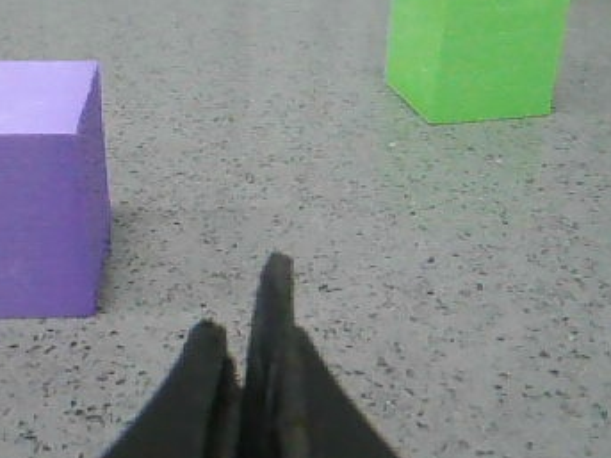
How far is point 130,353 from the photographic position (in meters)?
0.244

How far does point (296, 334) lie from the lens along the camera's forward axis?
11.3cm

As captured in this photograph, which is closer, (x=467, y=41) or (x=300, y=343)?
(x=300, y=343)

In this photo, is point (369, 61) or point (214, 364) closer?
point (214, 364)

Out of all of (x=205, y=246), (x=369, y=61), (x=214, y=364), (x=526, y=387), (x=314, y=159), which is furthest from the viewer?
(x=369, y=61)

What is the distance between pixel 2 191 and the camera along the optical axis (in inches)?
9.28

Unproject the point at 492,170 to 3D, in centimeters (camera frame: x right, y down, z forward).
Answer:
(7.6, -2.4, 36.1)

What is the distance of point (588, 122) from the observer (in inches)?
16.09

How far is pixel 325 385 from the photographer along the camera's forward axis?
0.334 ft

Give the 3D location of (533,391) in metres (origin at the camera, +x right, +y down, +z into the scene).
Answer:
(0.060, 0.043, 0.239)

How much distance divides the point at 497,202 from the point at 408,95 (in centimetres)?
10.3

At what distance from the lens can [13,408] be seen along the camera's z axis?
22.2 centimetres

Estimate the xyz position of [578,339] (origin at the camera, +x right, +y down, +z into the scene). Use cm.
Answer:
(7.8, 3.2, 26.0)

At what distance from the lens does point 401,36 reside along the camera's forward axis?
423 millimetres

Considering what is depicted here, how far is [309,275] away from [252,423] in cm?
17.1

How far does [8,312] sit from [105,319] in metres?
0.028

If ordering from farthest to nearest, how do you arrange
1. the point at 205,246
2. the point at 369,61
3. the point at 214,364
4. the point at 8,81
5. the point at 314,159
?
the point at 369,61
the point at 314,159
the point at 205,246
the point at 8,81
the point at 214,364

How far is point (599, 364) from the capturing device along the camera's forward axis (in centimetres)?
25.1

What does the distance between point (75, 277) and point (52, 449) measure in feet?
0.185

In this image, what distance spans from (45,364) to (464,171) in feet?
0.625

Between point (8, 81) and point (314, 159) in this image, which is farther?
point (314, 159)

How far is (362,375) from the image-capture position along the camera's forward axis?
9.47 inches

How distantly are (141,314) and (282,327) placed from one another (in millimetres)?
156
